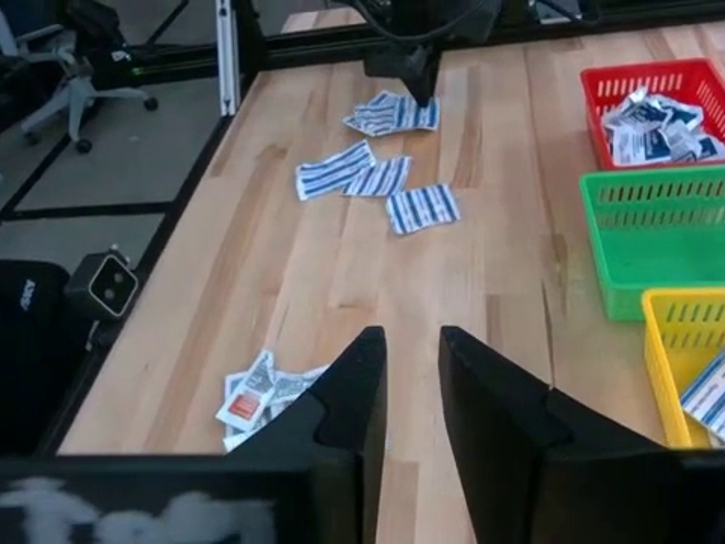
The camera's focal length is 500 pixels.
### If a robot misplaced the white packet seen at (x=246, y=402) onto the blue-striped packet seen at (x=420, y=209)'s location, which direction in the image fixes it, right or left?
left

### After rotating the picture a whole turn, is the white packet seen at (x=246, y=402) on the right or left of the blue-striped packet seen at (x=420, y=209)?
left

